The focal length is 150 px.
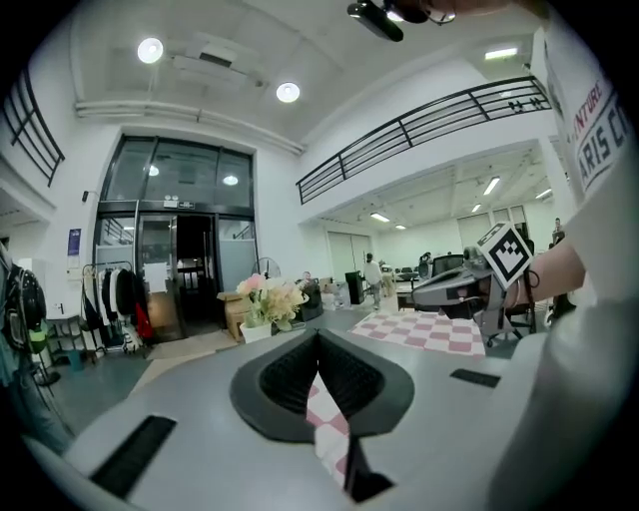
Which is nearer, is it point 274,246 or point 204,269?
point 204,269

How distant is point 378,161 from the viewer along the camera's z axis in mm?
2558

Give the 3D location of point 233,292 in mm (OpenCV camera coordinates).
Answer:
(-1558, 701, 2601)

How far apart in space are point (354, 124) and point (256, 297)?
4.230 meters

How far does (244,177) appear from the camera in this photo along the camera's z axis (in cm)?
352.4

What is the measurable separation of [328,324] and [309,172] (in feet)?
12.998

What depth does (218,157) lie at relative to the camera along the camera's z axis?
9.964ft

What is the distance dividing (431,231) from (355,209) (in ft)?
12.750

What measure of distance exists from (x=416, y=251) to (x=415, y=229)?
95.3cm

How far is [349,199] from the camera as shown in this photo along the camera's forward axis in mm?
2922

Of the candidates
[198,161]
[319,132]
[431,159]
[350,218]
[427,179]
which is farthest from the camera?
[350,218]

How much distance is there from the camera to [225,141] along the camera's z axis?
285.9 cm

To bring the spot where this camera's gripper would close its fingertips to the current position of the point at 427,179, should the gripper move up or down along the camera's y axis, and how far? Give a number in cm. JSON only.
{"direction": "up", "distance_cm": 159.4}

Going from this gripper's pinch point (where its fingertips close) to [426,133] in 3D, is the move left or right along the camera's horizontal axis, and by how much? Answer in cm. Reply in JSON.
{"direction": "right", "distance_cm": 193.9}

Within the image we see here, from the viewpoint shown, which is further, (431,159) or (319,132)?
(319,132)

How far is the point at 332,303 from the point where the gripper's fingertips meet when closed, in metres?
3.775

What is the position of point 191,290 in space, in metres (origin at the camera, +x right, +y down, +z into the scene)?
(-2.524, 0.712, 2.505)

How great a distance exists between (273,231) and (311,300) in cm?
187.2

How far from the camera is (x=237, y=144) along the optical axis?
307.6 cm

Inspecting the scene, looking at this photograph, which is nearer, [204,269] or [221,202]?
[204,269]

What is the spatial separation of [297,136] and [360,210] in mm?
3071

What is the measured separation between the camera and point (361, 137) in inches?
103.13

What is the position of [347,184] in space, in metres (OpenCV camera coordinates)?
(0.678, -1.505, 2.922)

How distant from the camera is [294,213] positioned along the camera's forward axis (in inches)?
159.86

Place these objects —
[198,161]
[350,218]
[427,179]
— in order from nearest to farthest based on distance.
[427,179]
[198,161]
[350,218]

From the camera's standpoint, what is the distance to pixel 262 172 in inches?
138.12

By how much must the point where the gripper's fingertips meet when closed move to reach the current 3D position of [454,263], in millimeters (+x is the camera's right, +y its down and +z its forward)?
(1734, 46, 1371)
